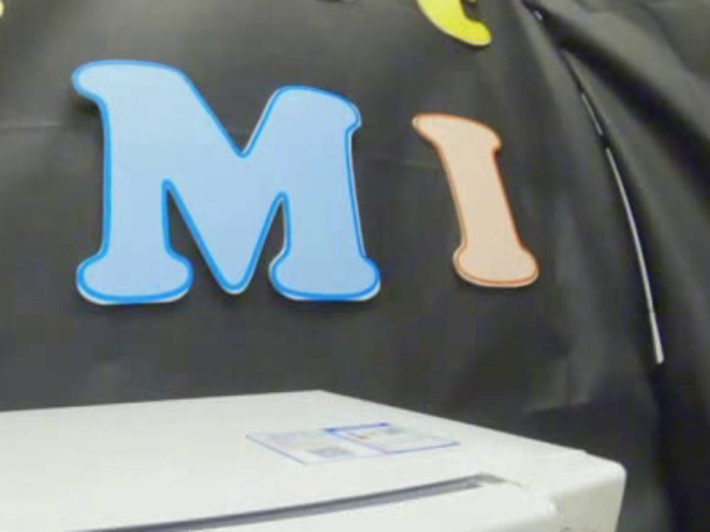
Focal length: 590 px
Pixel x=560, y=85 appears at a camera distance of 1205 mm.
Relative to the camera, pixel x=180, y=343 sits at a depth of 542 mm.
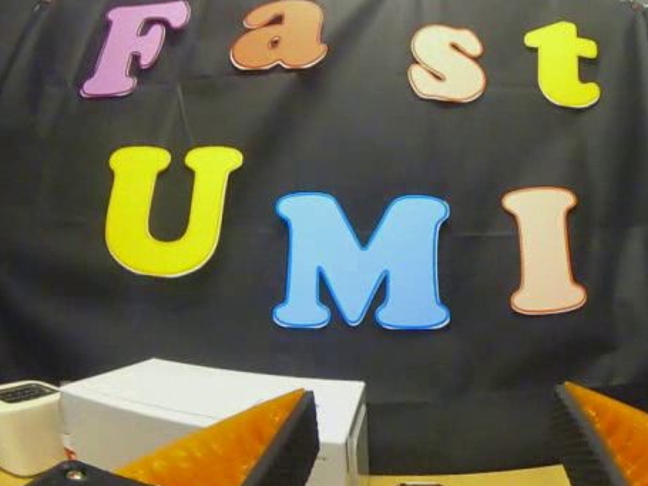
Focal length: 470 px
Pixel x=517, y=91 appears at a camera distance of 917 mm.
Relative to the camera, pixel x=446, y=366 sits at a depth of 846 mm.
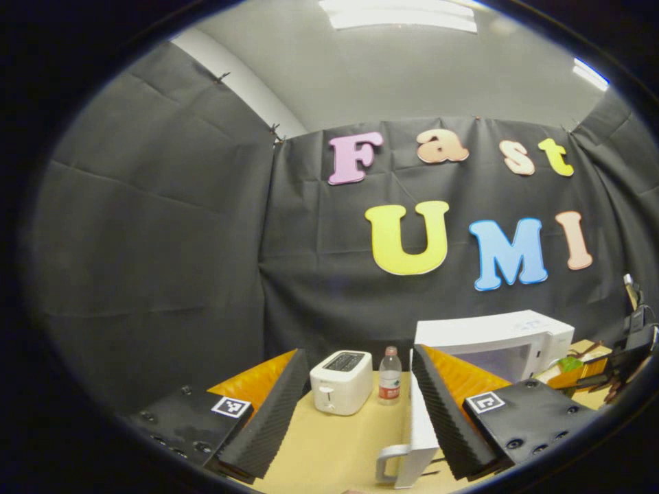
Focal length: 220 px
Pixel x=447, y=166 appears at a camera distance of 876 mm.
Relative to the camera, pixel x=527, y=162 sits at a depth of 715 mm.
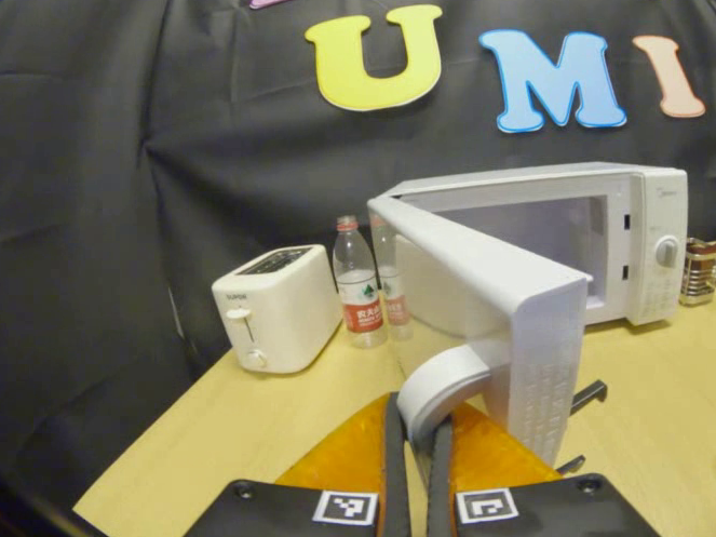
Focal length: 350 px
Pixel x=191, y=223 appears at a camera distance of 874 mm.
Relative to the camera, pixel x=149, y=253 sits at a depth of 815 mm.
